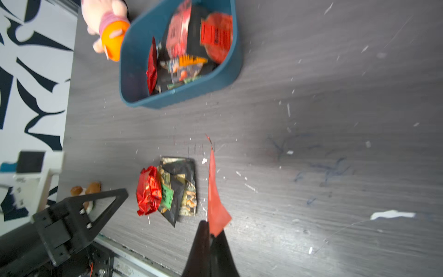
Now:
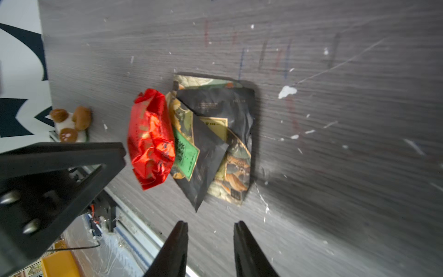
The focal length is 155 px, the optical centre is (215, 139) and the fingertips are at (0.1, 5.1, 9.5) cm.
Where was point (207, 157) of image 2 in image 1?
[177, 193]
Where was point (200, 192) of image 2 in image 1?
[176, 214]
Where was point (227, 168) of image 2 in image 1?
[187, 197]
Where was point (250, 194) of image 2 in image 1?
[198, 208]
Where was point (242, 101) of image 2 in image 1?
[189, 166]
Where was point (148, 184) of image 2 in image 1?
[148, 212]
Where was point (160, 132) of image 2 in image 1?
[154, 185]
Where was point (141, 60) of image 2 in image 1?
[142, 151]
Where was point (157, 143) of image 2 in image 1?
[152, 191]
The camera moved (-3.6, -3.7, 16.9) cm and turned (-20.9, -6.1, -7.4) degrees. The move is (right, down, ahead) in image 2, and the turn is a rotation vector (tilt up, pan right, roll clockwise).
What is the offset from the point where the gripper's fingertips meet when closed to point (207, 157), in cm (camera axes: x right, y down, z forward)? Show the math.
In image 1: (177, 193)
Lens distortion: small, but non-square pixels can throw off triangulation
Depth: about 12.6 cm
Right of the camera = (x - centre x) * depth / focal length = (207 - 215) * 12.6 / 155 = -0.7 cm
Down from the camera = (y - centre y) * depth / focal length = (157 - 139) * 12.6 / 155 = 1.5 cm
Offset = (right, down, depth) - fingertips = (-0.7, 1.5, 12.6) - (0.1, 5.1, 9.5) = (-0.8, -3.6, 3.1) cm
Between the fingers? no
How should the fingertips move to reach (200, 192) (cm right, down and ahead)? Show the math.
In image 1: (176, 214)
Lens distortion: small, but non-square pixels can throw off triangulation
Depth: about 13.8 cm
Right of the camera: about -1.3 cm
Down from the camera: about 4.4 cm
Offset = (right, down, depth) - fingertips = (-1.3, 4.4, 13.8) - (0.1, 5.1, 9.5) = (-1.4, -0.7, 4.3) cm
Between the fingers? no
